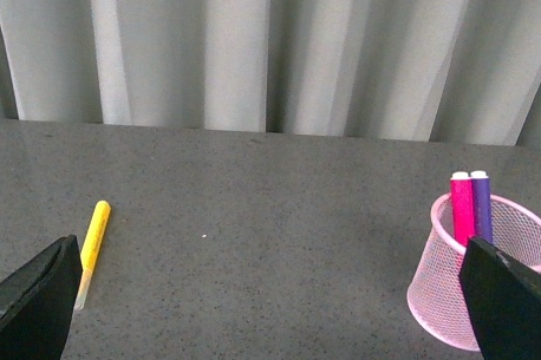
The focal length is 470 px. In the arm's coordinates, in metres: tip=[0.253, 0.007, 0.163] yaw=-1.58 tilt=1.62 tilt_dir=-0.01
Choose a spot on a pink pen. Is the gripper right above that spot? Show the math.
Pink pen: pixel (463, 217)
Spot straight below the gripper: below the image
Offset right in the image ≈ 0.173 m
Offset up in the image ≈ 0.208 m
Image right, in the arm's axes = (cos(yaw), sin(yaw)) = (cos(-1.58), sin(-1.58)) = (-0.009, -1.000)
Image up, in the arm's axes = (-sin(yaw), cos(yaw)) = (1.000, -0.009)
Move = offset right * image right + offset up * image up = 0.173 * (-0.009, -1.000) + 0.208 * (1.000, -0.009) = (0.206, -0.175) m
Target = tip + move = (0.253, 0.007) + (0.206, -0.175) = (0.459, -0.168) m
Length of the move = sqrt(0.206^2 + (-0.175)^2) = 0.270 m
Lined up (within 0.02 m)? 0.270 >= 0.02, so no
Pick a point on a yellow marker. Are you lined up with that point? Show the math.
Yellow marker: pixel (90, 249)
Spot straight below the gripper: below the image
Offset right in the image ≈ -0.126 m
Offset up in the image ≈ 0.271 m
Image right, in the arm's axes = (cos(yaw), sin(yaw)) = (cos(-1.58), sin(-1.58)) = (-0.009, -1.000)
Image up, in the arm's axes = (-sin(yaw), cos(yaw)) = (1.000, -0.009)
Move = offset right * image right + offset up * image up = -0.126 * (-0.009, -1.000) + 0.271 * (1.000, -0.009) = (0.272, 0.124) m
Target = tip + move = (0.253, 0.007) + (0.272, 0.124) = (0.525, 0.131) m
Length of the move = sqrt(0.272^2 + 0.124^2) = 0.299 m
Lined up (within 0.02 m)? 0.299 >= 0.02, so no
